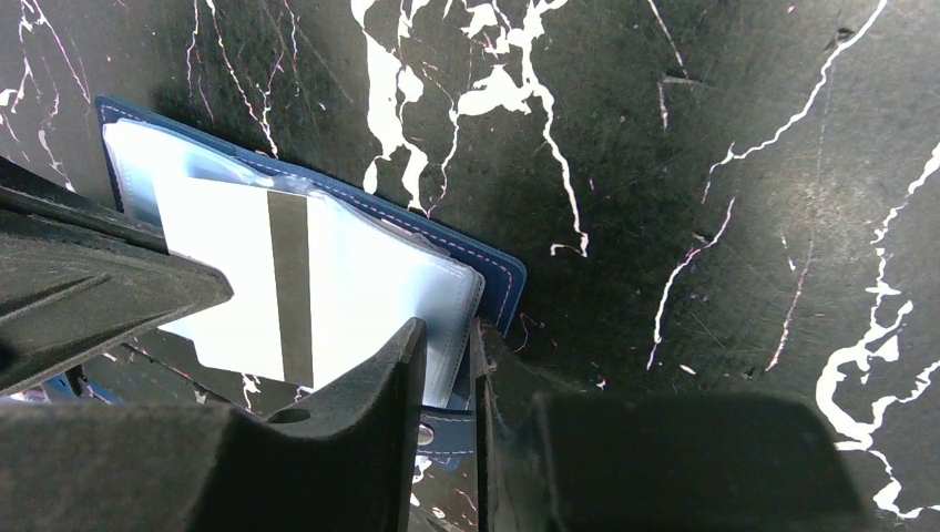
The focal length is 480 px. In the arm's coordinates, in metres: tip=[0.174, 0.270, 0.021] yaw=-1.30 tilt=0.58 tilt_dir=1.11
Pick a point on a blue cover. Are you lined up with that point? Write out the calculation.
Blue cover: pixel (500, 268)
Spot straight below the gripper: (449, 323)
Gap right in the picture ≈ 0.015 m
Gap up in the picture ≈ 0.021 m
Picture right, in the arm's axes = (cos(yaw), sin(yaw)) = (cos(-1.30), sin(-1.30)) = (0.267, -0.964)
Picture up, in the arm's axes = (-sin(yaw), cos(yaw)) = (0.964, 0.267)
Move = gap right × picture right + gap up × picture up = 0.015 × (0.267, -0.964) + 0.021 × (0.964, 0.267) = (0.024, -0.009) m
Target = tip + move = (0.174, 0.270) + (0.024, -0.009) = (0.198, 0.261) m
Length of the move = √(0.024² + (-0.009)²) = 0.026 m
Lined up (within 0.02 m)? 0.026 ≥ 0.02, so no
